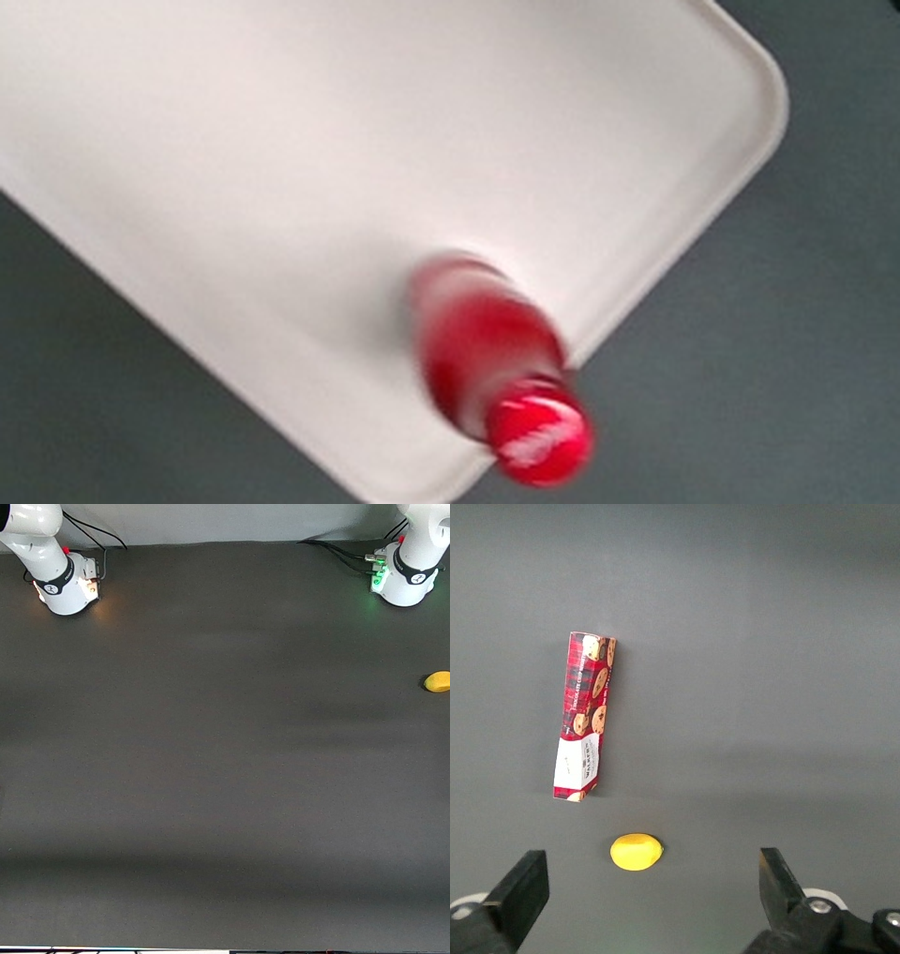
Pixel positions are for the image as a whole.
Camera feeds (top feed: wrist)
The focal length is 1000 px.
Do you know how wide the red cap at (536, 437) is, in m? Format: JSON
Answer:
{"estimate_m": 0.032}
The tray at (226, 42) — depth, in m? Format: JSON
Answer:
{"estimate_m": 0.428}
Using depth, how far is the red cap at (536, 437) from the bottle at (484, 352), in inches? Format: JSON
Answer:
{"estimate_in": 1.6}
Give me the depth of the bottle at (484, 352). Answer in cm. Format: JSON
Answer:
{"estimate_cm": 33.2}
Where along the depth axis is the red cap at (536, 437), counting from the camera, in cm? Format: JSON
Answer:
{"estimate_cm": 30.0}
